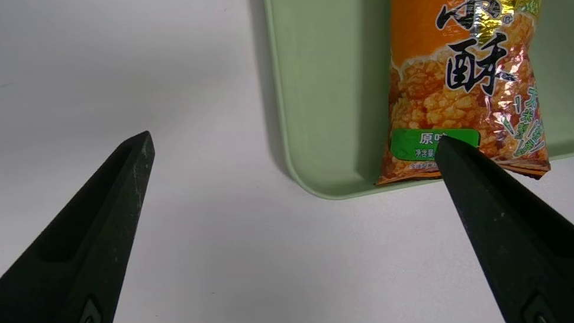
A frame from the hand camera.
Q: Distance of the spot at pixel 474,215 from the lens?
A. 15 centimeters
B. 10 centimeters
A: B. 10 centimeters
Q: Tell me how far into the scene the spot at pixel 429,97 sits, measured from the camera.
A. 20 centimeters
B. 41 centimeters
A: A. 20 centimeters
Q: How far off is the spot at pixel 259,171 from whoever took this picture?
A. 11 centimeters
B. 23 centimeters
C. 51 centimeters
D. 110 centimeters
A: B. 23 centimeters
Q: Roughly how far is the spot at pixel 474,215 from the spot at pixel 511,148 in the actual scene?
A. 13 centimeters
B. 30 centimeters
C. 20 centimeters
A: A. 13 centimeters
